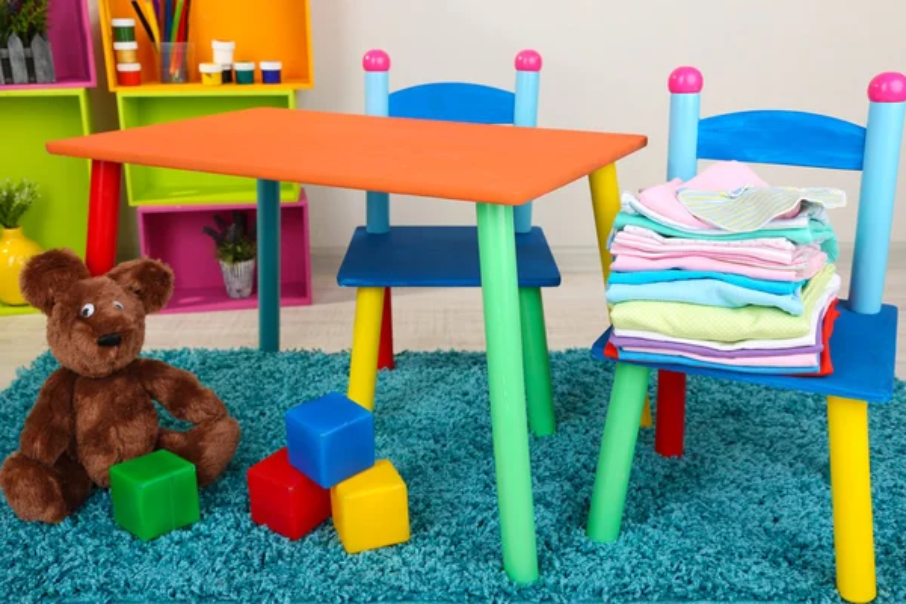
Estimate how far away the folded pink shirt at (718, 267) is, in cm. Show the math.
Edge pixels: (609, 267), (824, 266)
Actual span: about 24.2 cm
Span in pixels = sqrt((824 - 609)^2 + (267 - 266)^2) = 215 px
Focal length: about 960 px
Distance = focal length * actual span / span in pixels = 960 * 24.2 / 215 = 108.1 cm
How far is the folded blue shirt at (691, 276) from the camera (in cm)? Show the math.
Edge pixels: (610, 274), (802, 286)
Actual span: about 21.6 cm
Span in pixels = sqrt((802 - 610)^2 + (286 - 274)^2) = 192 px
Distance = focal length * actual span / span in pixels = 960 * 21.6 / 192 = 108.0 cm
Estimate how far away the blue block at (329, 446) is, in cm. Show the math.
Edge pixels: (330, 393), (329, 488)
Actual span: about 12.6 cm
Span in pixels = sqrt((330 - 329)^2 + (488 - 393)^2) = 95 px
Distance = focal length * actual span / span in pixels = 960 * 12.6 / 95 = 127.3 cm
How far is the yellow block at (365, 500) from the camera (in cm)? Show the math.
Edge pixels: (377, 460), (377, 548)
Actual span: about 11.5 cm
Span in pixels = 548 - 460 = 88 px
Distance = focal length * actual span / span in pixels = 960 * 11.5 / 88 = 125.5 cm
